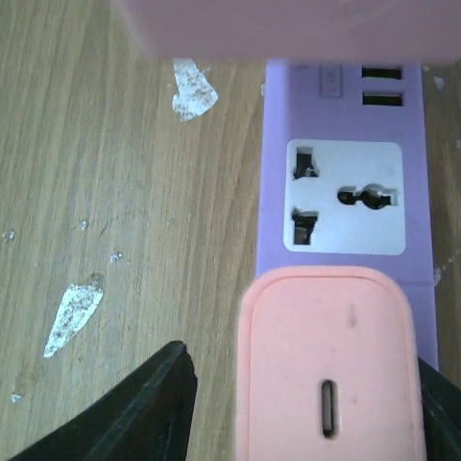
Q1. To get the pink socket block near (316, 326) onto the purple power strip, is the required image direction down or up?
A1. up

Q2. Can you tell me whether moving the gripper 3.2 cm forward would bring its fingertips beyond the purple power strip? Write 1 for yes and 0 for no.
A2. 0

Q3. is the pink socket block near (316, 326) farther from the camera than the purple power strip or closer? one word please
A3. closer

